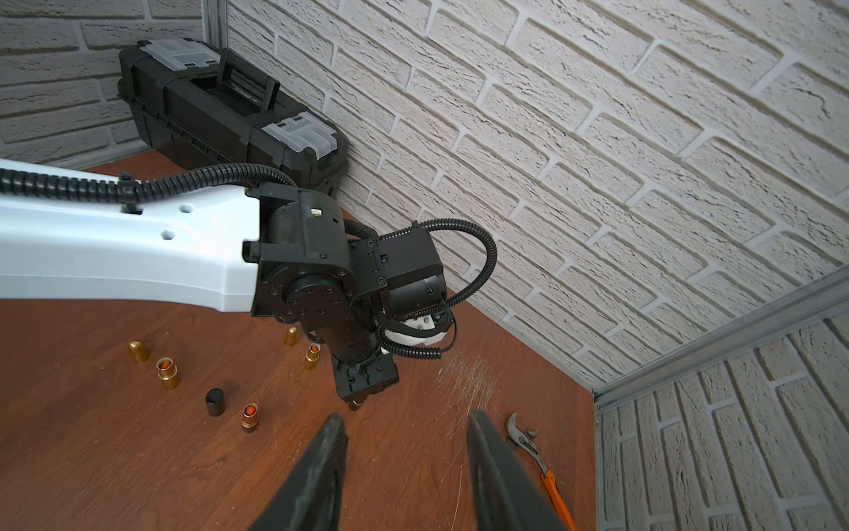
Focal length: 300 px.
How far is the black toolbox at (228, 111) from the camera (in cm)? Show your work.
Actual span ≈ 42.1 cm
Opposite edges: (118, 91), (339, 131)
Span in the image = √((339 - 118)² + (131 - 91)²) = 225 px
Distance from the camera = focal length × actual span / span in the image = 300 × 42.1 / 225 = 56.1 cm
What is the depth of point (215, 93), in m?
0.583
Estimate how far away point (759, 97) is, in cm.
38.8
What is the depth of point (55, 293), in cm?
14.0
